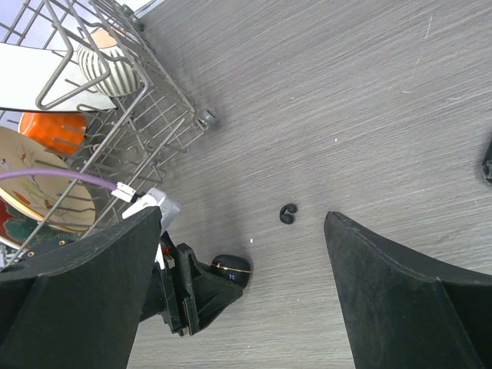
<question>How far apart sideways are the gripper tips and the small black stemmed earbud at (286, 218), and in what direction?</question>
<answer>About 5.1 cm to the right, I think.</answer>
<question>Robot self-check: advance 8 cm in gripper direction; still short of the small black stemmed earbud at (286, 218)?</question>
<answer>Yes</answer>
